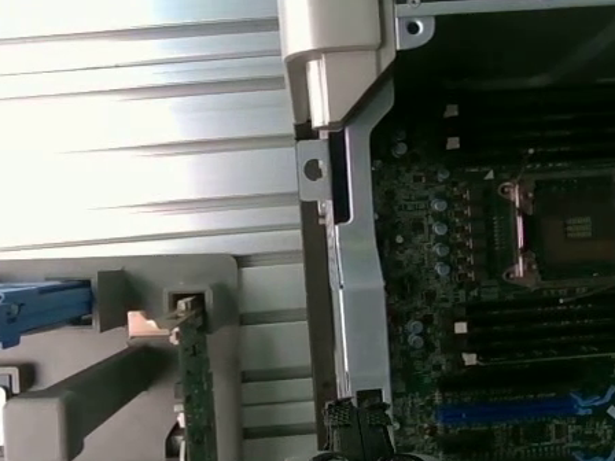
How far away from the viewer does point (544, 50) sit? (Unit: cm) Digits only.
28.7
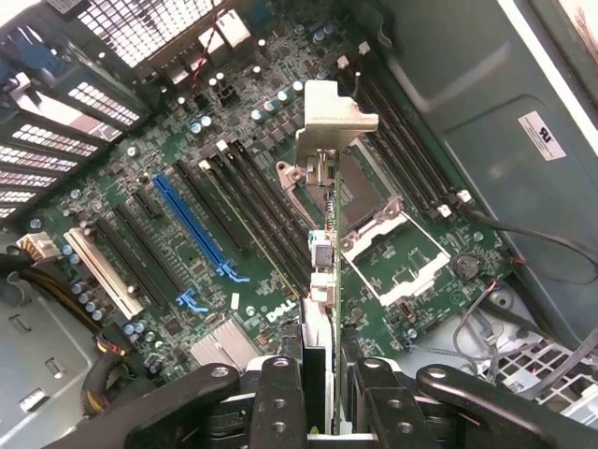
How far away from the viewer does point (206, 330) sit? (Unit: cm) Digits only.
31.2
